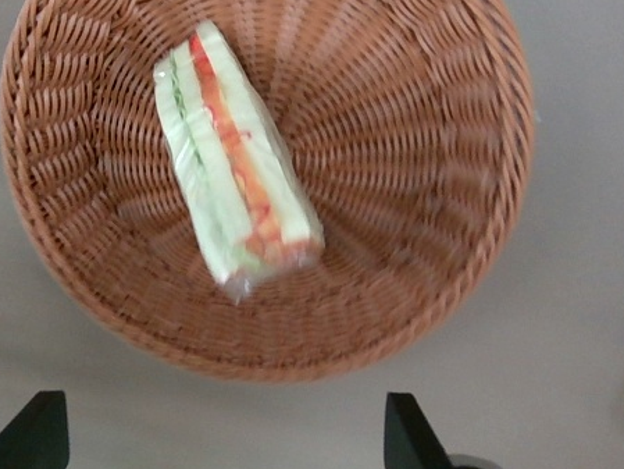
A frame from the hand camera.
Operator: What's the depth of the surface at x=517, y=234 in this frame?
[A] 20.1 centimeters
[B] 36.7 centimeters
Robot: B
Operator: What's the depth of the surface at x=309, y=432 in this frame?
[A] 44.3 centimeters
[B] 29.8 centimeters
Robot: A
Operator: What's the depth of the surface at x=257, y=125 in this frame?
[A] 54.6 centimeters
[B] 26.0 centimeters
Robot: B
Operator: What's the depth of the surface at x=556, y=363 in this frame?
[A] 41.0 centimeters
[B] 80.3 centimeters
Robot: A
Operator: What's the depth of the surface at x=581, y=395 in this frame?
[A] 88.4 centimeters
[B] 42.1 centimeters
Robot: B
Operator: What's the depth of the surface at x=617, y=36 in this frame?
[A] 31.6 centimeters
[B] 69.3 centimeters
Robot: A
